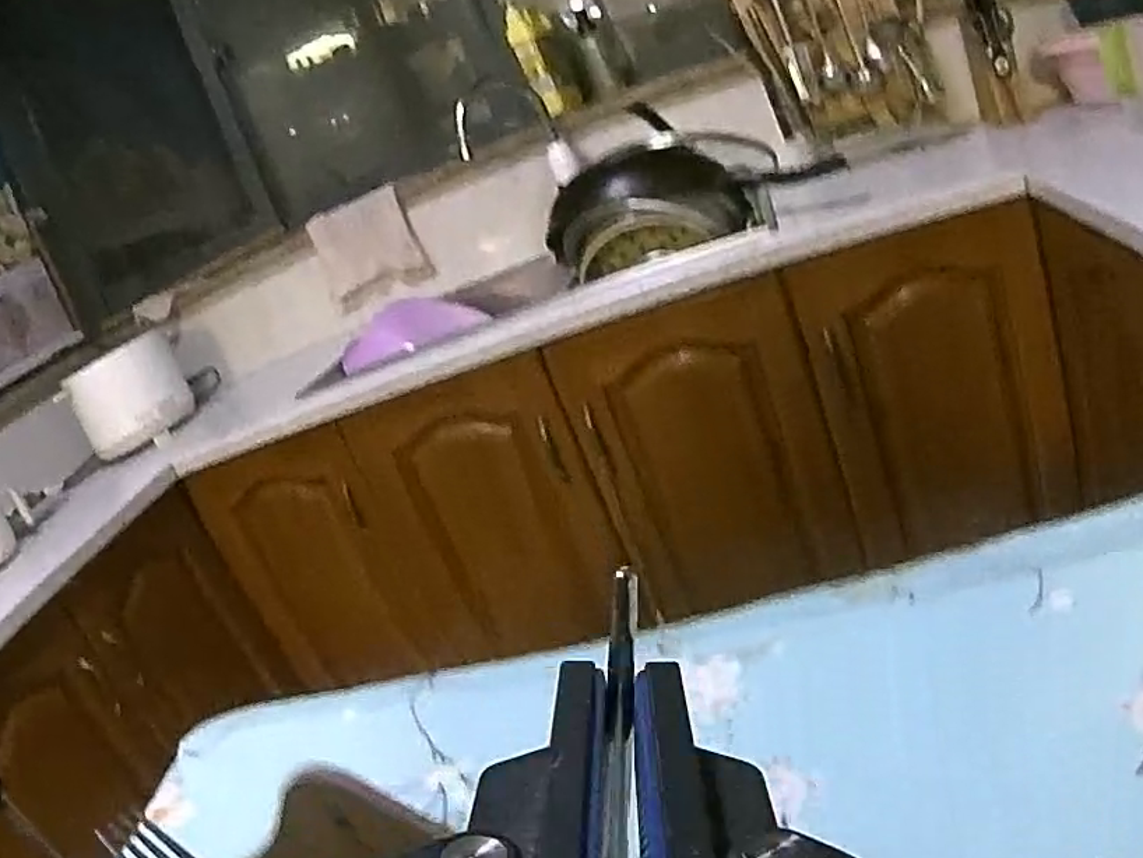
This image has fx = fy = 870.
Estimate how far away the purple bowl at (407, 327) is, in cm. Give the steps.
Actual size: about 22.2 cm
Edges: (345, 349), (464, 304)
Apparent size = sqrt((464 - 345)^2 + (349 - 304)^2) = 127 px
Distance from the camera = focal length * actual size / apparent size = 870 * 22.2 / 127 = 152.1 cm
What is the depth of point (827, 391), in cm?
116.7
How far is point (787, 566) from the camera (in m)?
1.30
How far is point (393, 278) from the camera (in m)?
1.73
